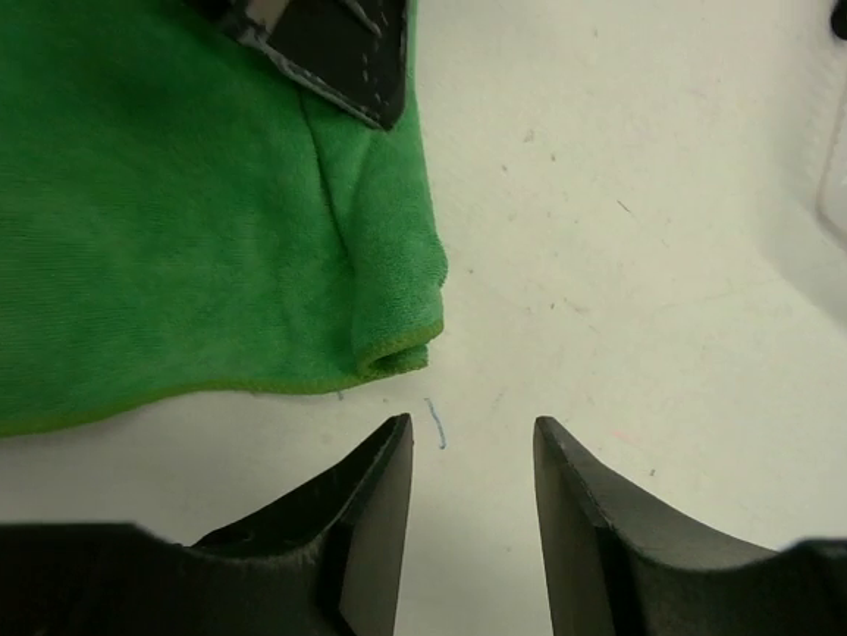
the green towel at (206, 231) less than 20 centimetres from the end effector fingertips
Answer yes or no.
Yes.

